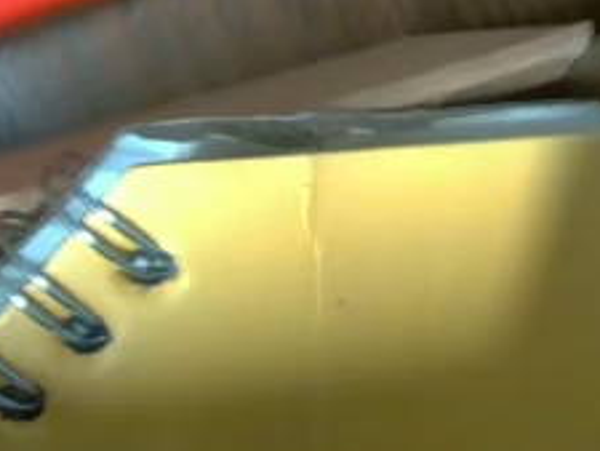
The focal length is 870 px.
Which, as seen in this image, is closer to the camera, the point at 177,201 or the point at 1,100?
the point at 177,201

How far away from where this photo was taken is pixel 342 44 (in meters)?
0.196

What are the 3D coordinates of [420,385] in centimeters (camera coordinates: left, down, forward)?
(-1.1, 1.5, 8.0)

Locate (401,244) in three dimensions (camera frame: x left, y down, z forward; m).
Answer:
(-0.009, 0.002, 0.077)

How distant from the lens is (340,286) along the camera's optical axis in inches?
3.03

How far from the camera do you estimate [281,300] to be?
77 millimetres

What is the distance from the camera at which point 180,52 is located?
191mm

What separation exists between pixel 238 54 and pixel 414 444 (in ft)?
0.421

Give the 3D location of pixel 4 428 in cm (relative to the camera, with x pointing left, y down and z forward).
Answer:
(2.5, 1.7, 7.7)

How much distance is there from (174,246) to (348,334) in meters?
0.017

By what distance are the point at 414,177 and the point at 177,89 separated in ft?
0.412

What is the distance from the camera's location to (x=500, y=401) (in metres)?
0.082

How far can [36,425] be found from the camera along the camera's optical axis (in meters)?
0.077

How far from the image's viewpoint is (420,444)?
81 millimetres

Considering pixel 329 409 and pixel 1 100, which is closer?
pixel 329 409

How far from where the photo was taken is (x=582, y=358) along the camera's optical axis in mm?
82

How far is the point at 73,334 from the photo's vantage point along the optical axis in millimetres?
75
